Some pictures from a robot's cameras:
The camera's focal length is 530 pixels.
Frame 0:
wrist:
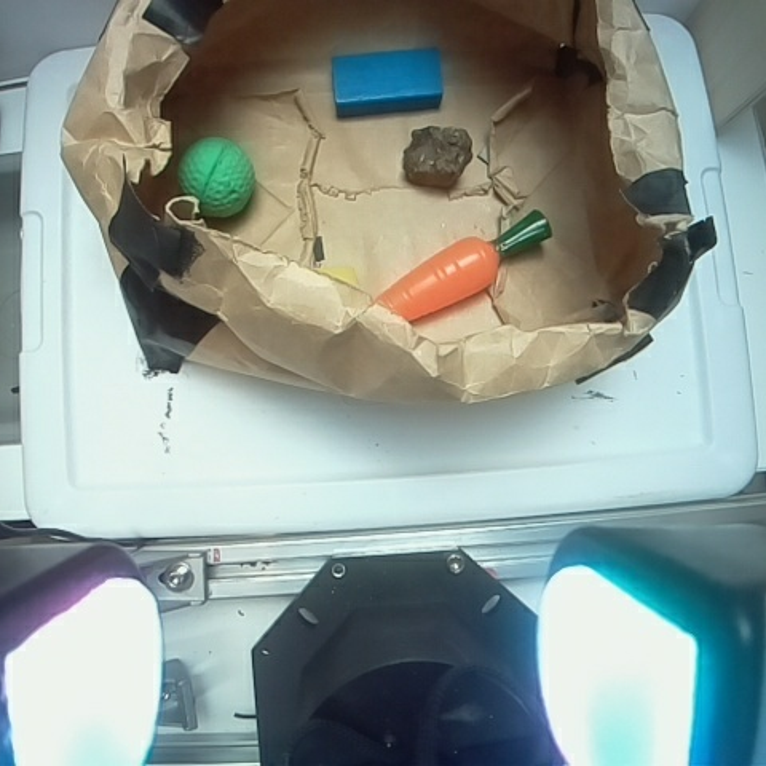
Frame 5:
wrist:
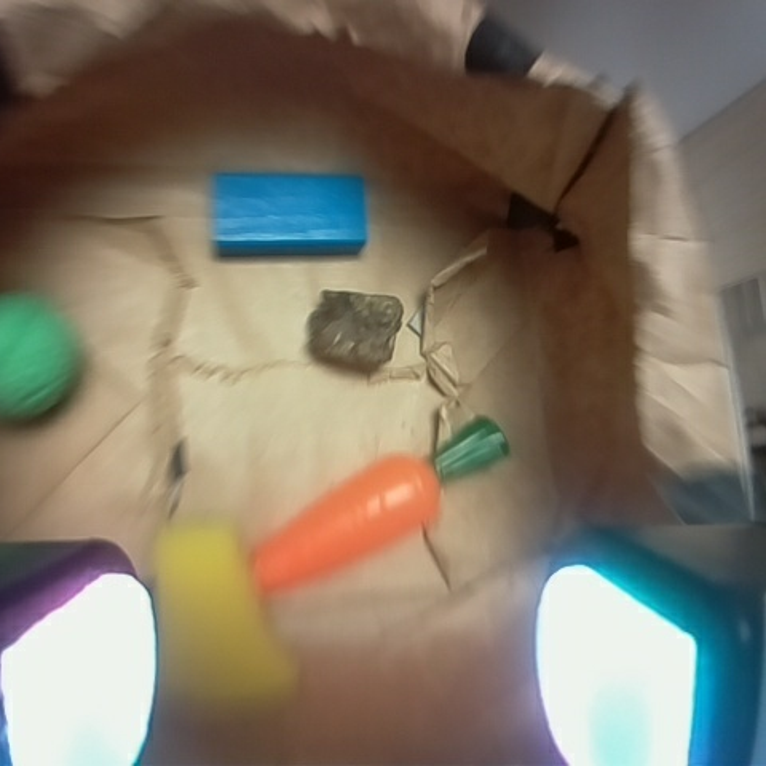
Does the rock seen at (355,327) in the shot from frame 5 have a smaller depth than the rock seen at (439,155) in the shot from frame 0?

yes

